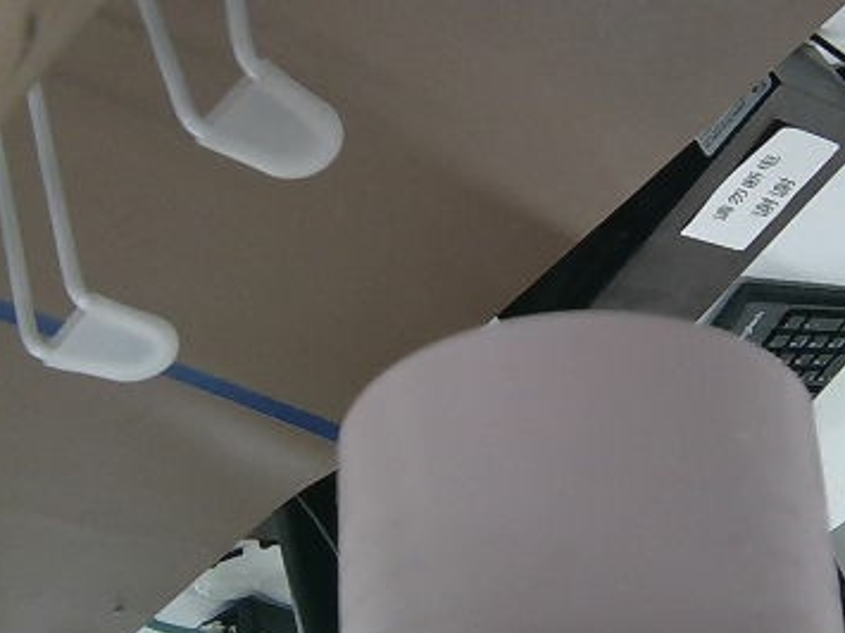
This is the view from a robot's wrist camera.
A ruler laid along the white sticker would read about 78 millimetres.
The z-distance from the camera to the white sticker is 573 millimetres.
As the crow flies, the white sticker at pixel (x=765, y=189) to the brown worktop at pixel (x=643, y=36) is 175 millimetres.
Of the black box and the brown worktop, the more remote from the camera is the black box.
